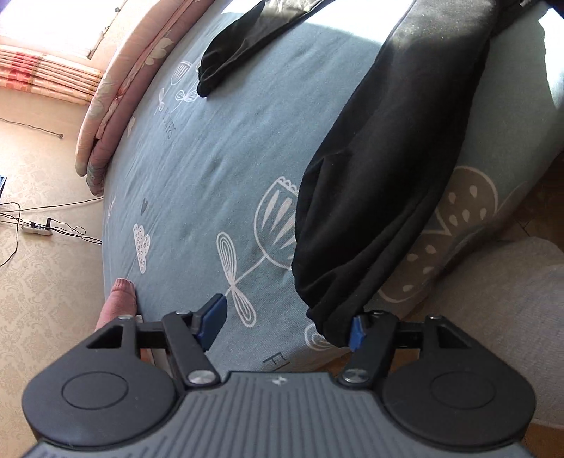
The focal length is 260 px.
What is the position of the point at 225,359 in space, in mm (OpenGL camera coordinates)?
(-66, -150, -294)

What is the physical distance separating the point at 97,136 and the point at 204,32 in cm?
66.2

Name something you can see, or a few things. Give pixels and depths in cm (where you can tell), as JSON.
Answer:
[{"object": "power strip", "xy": [35, 229]}, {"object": "folded pink floral quilt", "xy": [116, 106], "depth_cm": 80.0}, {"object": "blue-grey flowered bedsheet", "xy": [212, 177], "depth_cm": 35.7}, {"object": "pink cloth", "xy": [120, 299], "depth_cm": 37.9}]

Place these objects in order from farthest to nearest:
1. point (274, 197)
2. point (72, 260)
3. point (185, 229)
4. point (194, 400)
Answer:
point (72, 260)
point (185, 229)
point (274, 197)
point (194, 400)

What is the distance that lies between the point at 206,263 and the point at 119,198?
54.2 cm

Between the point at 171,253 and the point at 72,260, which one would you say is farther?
the point at 72,260

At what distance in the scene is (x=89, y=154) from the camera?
91.0 centimetres

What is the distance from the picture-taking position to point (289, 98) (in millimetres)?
287

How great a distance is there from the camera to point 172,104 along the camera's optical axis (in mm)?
539

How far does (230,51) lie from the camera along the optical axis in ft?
1.283

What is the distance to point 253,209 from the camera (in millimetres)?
294

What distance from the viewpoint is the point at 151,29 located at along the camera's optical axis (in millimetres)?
643

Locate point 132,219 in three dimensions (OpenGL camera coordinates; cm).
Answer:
(-35.4, 4.4, -56.2)

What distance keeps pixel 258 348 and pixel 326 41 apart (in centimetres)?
37.8

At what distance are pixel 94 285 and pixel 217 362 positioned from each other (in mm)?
1271

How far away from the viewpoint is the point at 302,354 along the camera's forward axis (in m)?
0.229

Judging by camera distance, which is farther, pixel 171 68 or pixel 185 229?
pixel 171 68

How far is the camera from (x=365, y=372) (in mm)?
61
